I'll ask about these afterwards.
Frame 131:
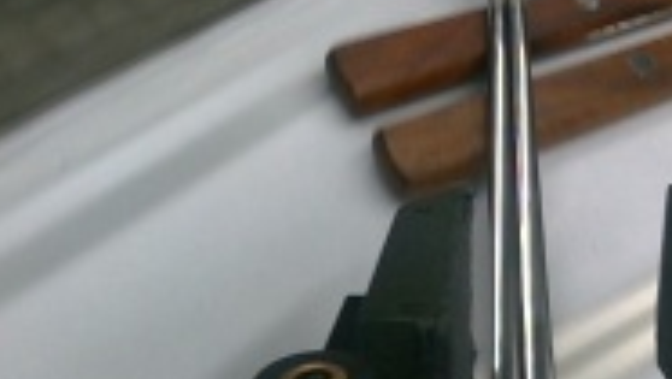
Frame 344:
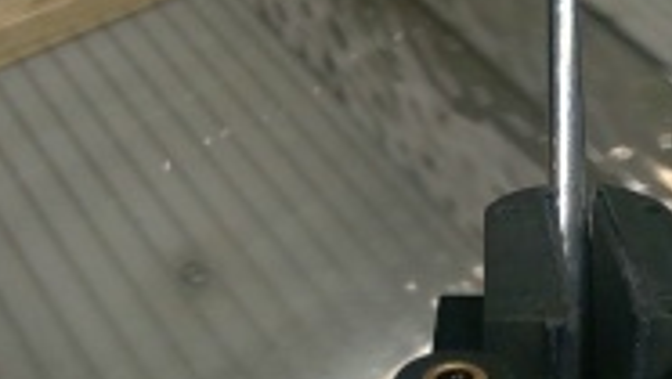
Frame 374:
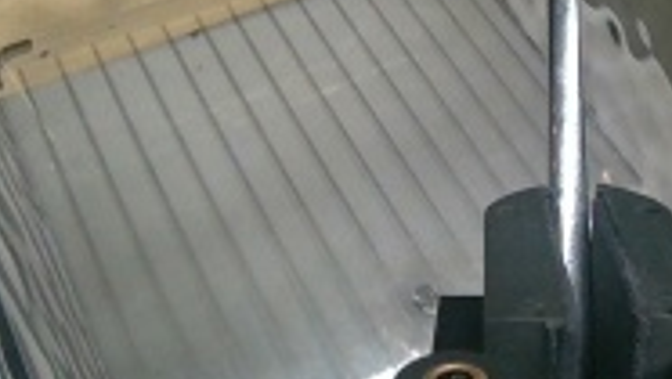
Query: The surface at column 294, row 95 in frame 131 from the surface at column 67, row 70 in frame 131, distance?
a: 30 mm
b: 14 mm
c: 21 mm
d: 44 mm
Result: d: 44 mm
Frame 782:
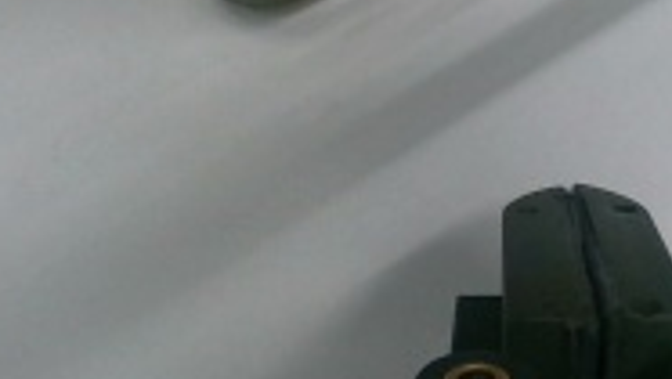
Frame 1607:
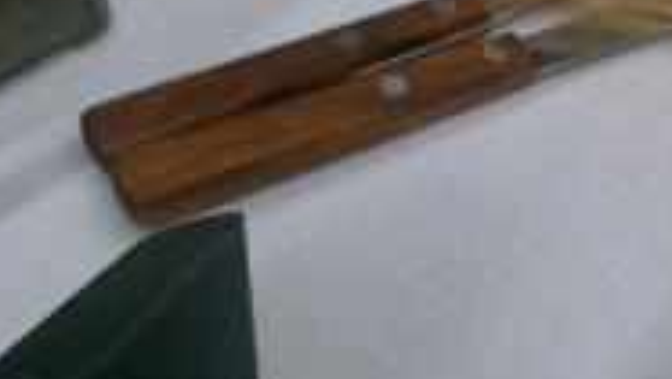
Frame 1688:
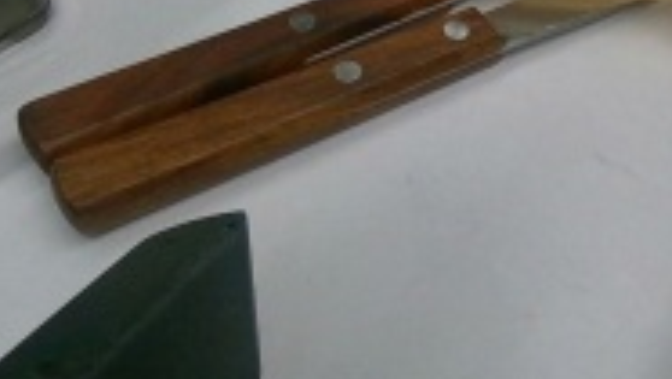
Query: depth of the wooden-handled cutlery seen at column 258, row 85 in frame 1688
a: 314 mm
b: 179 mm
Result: b: 179 mm
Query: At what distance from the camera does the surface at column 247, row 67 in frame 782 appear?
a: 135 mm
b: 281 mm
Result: a: 135 mm
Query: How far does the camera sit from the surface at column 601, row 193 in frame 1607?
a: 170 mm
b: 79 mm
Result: a: 170 mm
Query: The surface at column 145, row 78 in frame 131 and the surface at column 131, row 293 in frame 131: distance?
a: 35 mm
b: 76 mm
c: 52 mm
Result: c: 52 mm
